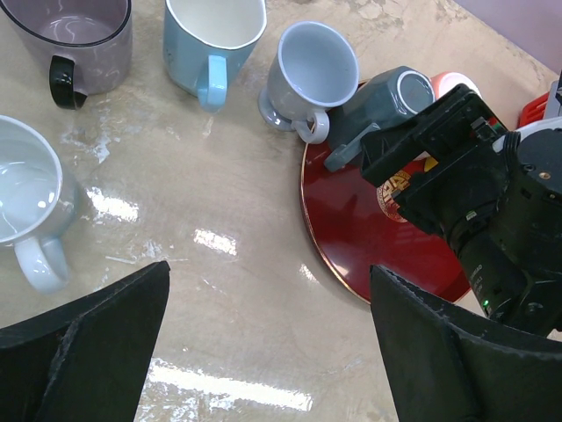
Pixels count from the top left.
Query: Suppose a hand presses on the camera-view right side of the light blue mug at (211, 40) and shoves it sideways; will the light blue mug at (211, 40) go away from the gripper or toward the gripper?
a. toward the gripper b. away from the gripper
Result: b
Query: If this photo were mirrored top-to-bottom, would the white mug at (26, 198) appear on the left or right of the light blue mug at (211, 40)?
a. left b. right
Result: a
Query: Which side of the pale footed mug at (312, 70) is the inner side, facing the white mug at (26, 198), in the image, right or left?
a. right b. left
Result: b
